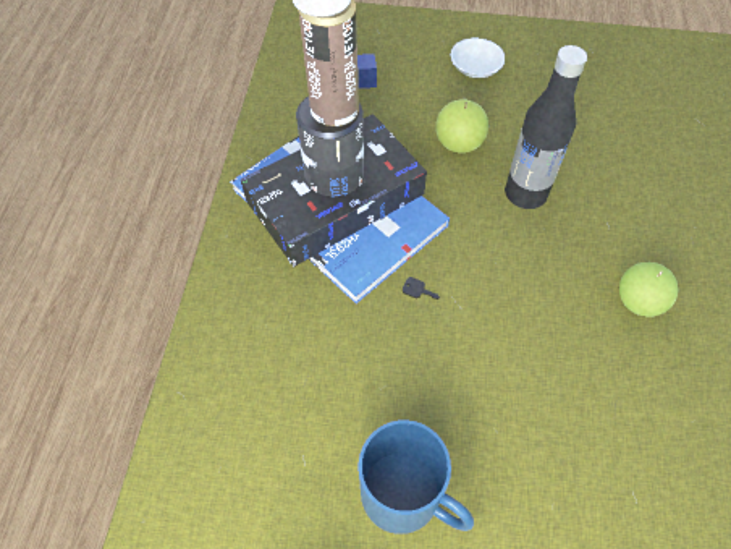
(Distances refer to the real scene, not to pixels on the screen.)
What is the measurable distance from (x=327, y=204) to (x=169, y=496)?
0.366 meters

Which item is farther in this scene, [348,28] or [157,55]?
[157,55]

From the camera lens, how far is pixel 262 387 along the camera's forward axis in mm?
701

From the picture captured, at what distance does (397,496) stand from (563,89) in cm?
46.9

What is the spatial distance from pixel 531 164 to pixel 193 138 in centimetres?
144.4

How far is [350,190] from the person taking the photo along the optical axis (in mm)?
749

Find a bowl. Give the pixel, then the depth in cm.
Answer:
(477, 57), 97.4 cm

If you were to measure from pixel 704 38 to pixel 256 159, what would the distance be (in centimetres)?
76.6

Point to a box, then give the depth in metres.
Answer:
(327, 216), 0.742 metres

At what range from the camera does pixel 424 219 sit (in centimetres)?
79.7

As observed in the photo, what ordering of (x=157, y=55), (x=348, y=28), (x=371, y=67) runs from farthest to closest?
(x=157, y=55), (x=371, y=67), (x=348, y=28)

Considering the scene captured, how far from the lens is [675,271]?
0.772 m

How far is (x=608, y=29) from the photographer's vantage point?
1.013 metres

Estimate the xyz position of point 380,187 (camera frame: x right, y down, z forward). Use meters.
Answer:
(0.020, -0.109, 0.764)

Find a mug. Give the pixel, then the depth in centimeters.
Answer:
[408, 480], 64.3 centimeters

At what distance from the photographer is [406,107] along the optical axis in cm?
92.4

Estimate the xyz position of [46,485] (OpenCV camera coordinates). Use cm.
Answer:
(-72.1, 47.6, 142.2)

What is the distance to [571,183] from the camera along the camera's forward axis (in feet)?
2.778

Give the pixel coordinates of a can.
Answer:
[332,65]

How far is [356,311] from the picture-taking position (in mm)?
749
